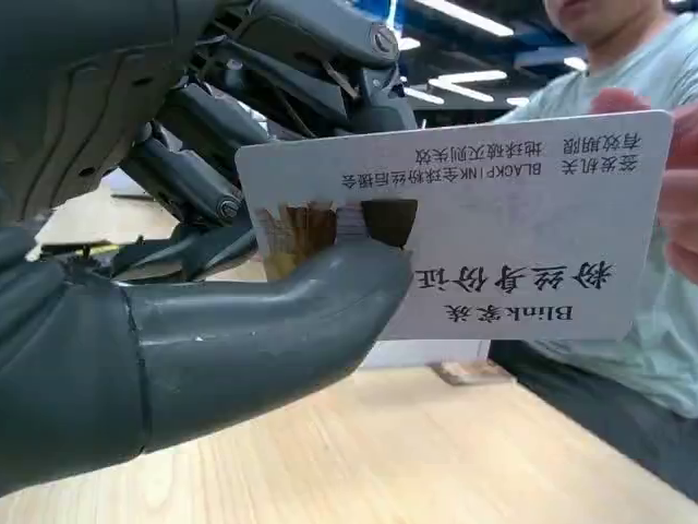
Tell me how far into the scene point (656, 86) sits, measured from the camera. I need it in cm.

I'd say 56.0cm.

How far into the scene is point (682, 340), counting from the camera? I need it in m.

I'd say 0.674m.

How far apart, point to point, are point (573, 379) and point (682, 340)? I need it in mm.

They're about 172mm apart.

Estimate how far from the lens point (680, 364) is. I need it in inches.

It's about 27.3in away.

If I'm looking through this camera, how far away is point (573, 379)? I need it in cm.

Roughly 75.7cm.

